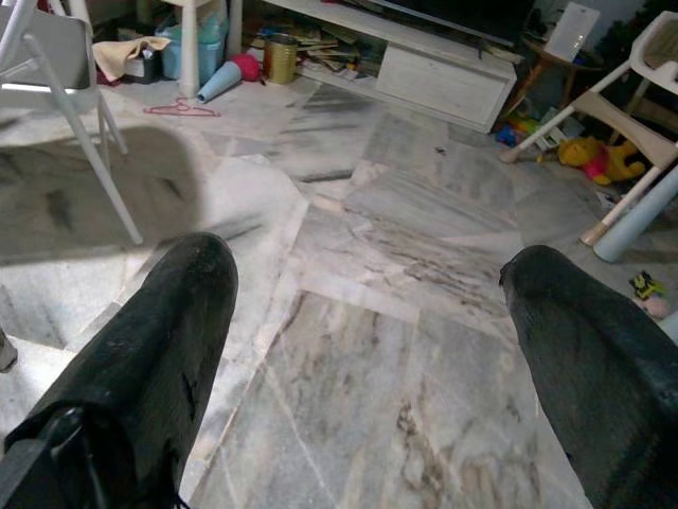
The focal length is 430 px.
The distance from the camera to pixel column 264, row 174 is 1.347 m.
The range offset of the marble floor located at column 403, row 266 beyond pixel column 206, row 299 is 1.105 m.
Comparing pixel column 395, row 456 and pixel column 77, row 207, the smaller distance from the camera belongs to pixel column 395, row 456.
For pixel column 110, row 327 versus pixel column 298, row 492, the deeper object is pixel column 298, row 492.
